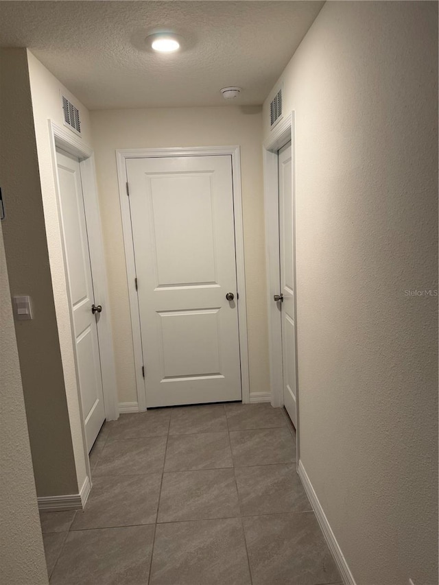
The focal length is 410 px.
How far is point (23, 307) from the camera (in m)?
2.08
